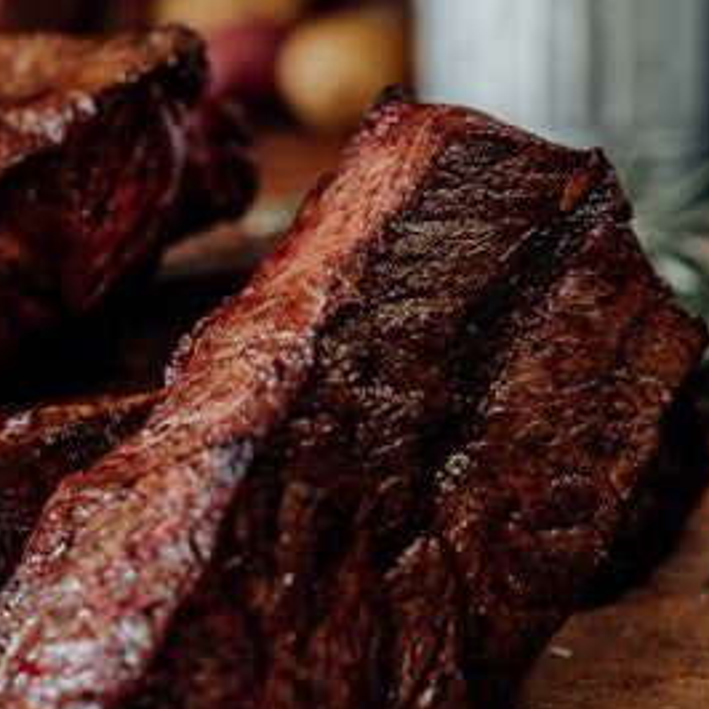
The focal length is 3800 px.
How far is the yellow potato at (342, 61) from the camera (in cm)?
120.4
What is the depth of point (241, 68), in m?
1.214
